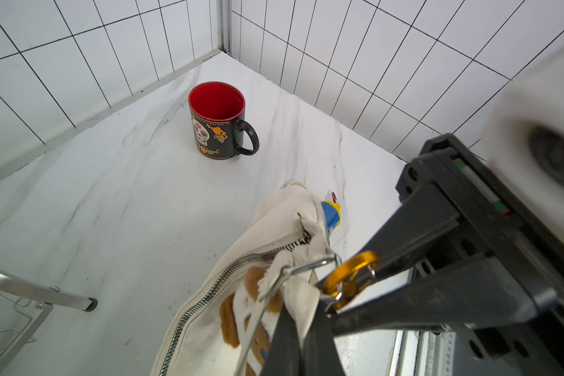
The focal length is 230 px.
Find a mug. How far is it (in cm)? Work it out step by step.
Position in the image: (216, 101)
Edges: (193, 125), (244, 115)
Size in pixels = √((244 - 193)² + (125 - 115)²) = 52 px
Physical size ≈ 9.5 cm
Depth = focal length × physical size / size in pixels = 230 × 9.5 / 52 = 42.0 cm
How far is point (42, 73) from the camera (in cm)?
37.6
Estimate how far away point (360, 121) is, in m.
0.67
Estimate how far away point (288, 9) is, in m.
0.57
